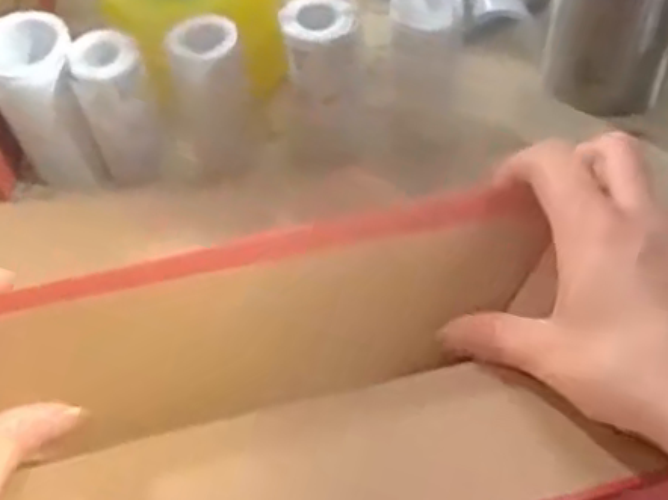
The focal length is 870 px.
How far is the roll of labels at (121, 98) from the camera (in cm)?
55.9
